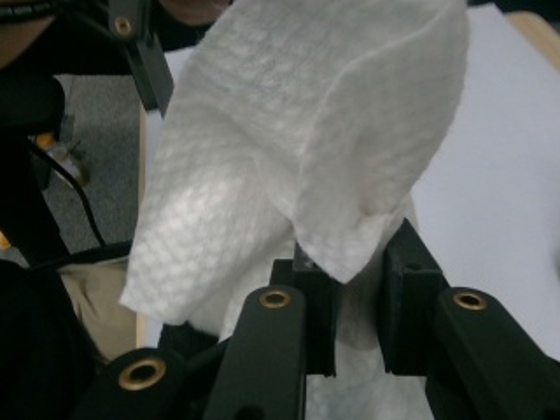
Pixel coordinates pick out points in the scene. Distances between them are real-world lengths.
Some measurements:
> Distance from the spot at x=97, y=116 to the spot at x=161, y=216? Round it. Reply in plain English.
The spot at x=161, y=216 and the spot at x=97, y=116 sit about 153 cm from each other.
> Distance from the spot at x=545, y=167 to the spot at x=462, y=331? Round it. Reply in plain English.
The spot at x=462, y=331 and the spot at x=545, y=167 sit about 39 cm from each other.
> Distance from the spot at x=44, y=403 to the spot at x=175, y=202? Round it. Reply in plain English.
The spot at x=175, y=202 and the spot at x=44, y=403 sit about 34 cm from each other.
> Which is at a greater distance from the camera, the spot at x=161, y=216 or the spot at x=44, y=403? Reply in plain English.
Of the pair the spot at x=161, y=216 and the spot at x=44, y=403, the one farther out is the spot at x=44, y=403.
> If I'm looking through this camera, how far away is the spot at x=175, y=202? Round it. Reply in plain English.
From the viewpoint of this photo, the spot at x=175, y=202 is 9 cm away.
